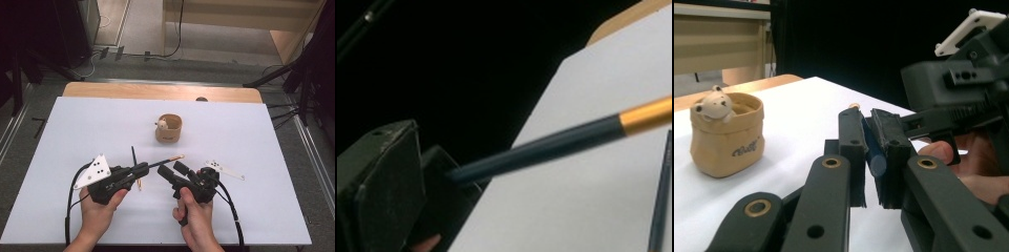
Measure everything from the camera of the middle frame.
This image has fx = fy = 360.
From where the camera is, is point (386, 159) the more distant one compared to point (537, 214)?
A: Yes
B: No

B

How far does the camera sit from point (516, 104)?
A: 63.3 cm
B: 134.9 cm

B

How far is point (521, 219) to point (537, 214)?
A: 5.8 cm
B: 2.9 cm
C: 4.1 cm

B

